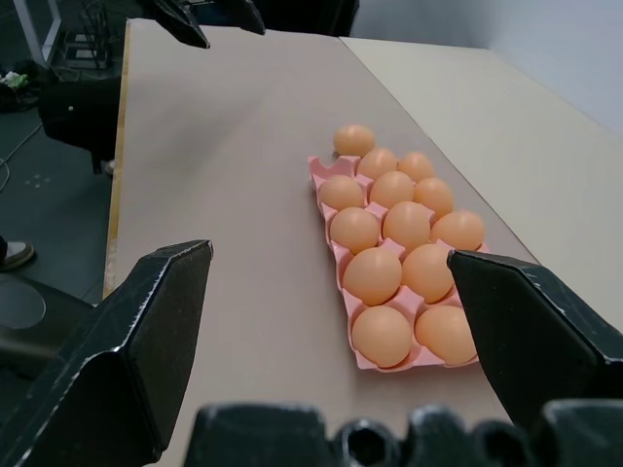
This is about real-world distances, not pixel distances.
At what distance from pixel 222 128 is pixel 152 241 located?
0.199 meters

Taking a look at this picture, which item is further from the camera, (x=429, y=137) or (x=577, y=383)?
(x=429, y=137)

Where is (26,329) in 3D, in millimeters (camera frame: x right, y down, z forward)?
(-284, 100, 389)

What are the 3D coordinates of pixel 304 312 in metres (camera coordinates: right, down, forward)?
(-0.001, 0.061, 0.290)

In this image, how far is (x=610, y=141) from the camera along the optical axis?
0.611 meters

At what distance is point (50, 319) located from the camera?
0.409m

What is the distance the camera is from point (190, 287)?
8.3cm

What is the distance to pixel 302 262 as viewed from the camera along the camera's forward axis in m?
0.328

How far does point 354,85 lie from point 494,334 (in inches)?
23.63

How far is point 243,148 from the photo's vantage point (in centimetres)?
43.7

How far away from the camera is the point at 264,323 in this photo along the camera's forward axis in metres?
0.275

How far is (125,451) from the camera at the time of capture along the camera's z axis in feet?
0.196

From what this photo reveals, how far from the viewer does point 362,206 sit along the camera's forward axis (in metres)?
0.351

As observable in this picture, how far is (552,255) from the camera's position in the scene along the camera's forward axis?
1.236 feet

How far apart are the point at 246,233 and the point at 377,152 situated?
0.522 feet

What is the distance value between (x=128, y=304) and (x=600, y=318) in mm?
78

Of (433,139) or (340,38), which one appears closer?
(433,139)

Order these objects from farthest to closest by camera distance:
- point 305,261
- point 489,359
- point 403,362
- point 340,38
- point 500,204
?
point 340,38 > point 500,204 > point 305,261 > point 403,362 > point 489,359

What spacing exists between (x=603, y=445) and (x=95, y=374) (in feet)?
0.220

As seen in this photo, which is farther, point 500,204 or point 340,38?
point 340,38

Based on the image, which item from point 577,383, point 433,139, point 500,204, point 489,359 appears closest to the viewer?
point 577,383

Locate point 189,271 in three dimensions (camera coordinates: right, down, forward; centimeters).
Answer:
(-2.5, 0.9, 8.3)

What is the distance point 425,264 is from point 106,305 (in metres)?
0.253
